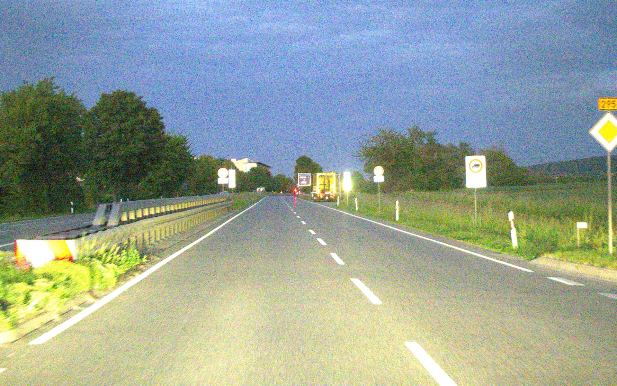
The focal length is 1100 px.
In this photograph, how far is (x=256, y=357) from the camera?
9656mm

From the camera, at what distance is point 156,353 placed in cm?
967

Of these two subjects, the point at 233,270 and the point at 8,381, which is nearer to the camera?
the point at 8,381

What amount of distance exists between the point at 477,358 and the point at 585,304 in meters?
5.34

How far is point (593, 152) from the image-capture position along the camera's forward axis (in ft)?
72.4

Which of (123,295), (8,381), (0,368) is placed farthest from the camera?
(123,295)

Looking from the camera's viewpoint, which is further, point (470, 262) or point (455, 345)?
point (470, 262)

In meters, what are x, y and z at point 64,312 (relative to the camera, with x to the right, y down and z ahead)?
(-2.70, 1.37, 12.29)

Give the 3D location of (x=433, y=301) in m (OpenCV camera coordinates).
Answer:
(1.70, 1.49, 14.71)

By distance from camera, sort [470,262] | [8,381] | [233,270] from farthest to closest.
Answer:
[470,262], [233,270], [8,381]

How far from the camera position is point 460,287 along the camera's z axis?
55.6ft

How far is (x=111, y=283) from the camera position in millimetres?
15436

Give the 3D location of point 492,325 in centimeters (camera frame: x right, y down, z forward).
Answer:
(207, 151, 1227)

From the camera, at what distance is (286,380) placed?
338 inches

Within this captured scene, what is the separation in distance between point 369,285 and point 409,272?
300cm

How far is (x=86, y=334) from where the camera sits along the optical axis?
36.1ft

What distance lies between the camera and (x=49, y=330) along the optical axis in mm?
11203

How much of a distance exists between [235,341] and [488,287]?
7.09 m

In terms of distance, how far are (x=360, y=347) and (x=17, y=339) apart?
3.22 m

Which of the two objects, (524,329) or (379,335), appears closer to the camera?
(379,335)

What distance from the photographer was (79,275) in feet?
45.0

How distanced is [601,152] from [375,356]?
1347 cm

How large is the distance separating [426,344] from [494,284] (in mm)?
7170
